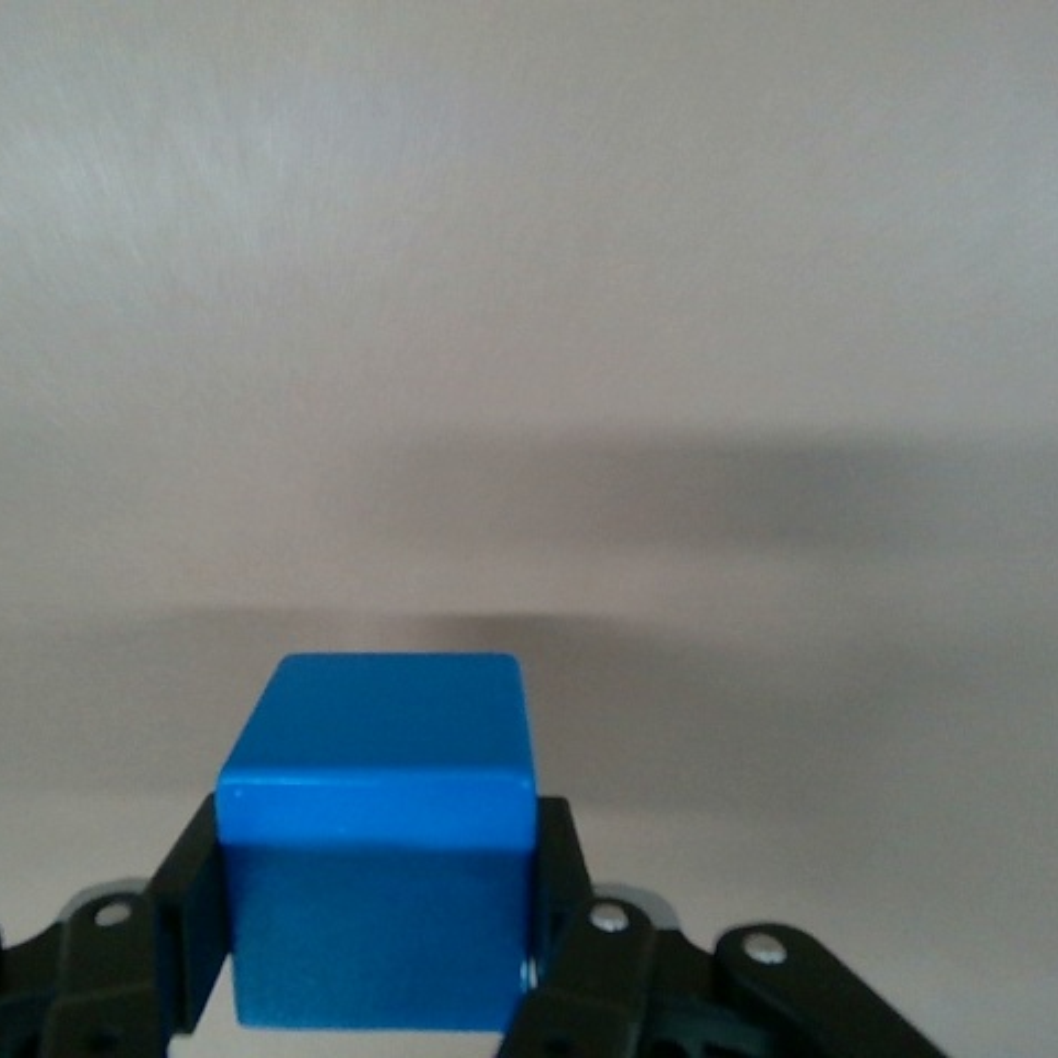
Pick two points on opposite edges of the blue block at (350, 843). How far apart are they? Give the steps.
Real size ≈ 5.1 cm
Edges: (219, 843), (534, 843)
Apparent size = 534 − 219 = 315 px
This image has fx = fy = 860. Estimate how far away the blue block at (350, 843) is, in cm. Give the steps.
Depth = focal length × real size ÷ apparent size = 860 × 5.1 ÷ 315 = 13.9 cm
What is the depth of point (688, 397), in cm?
21.9
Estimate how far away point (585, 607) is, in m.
0.233
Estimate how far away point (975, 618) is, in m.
0.231
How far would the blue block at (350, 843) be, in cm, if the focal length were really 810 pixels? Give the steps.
Depth = focal length × real size ÷ apparent size = 810 × 5.1 ÷ 315 = 13.1 cm
